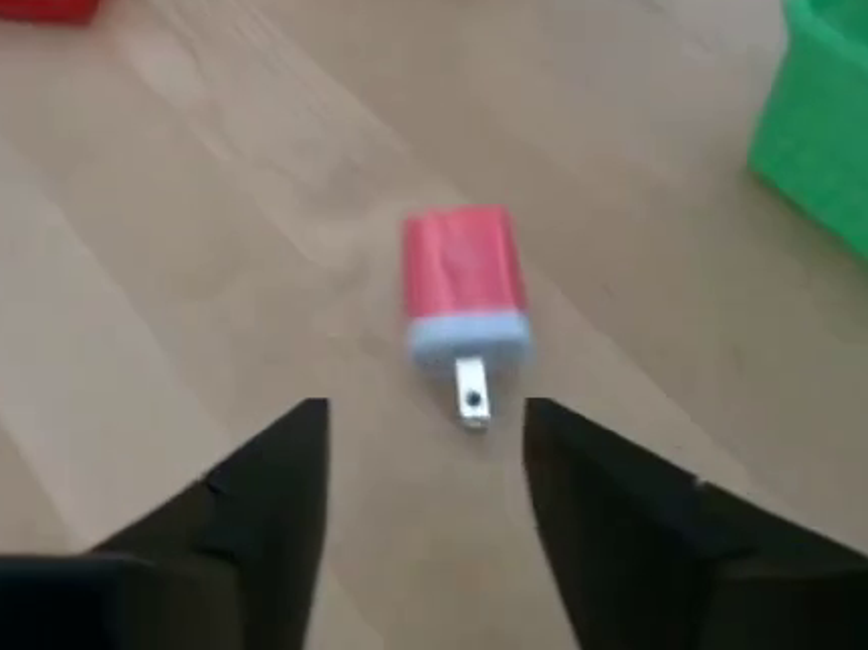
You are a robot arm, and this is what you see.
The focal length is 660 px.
does the tool need to go right to center on the red plug adapter at (465, 291)
Yes.
How far forward of the tool tip is the red plug adapter at (465, 291), along the tool axis? No need to be exact.
47 millimetres.
Estimate the vertical offset, in the gripper's own frame, from the end-effector axis to the red plug adapter at (465, 291). No need to be exact.
7 millimetres up.
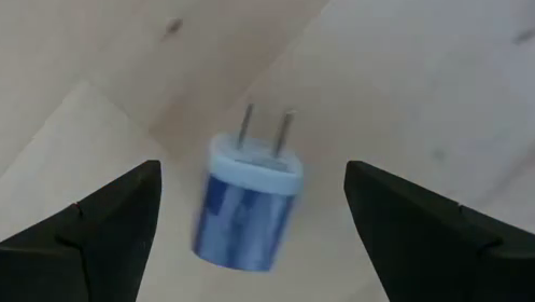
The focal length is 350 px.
Estimate the vertical offset, in the gripper's own frame, from the end-effector axis to the blue plug. No need to be exact.
3 millimetres down.
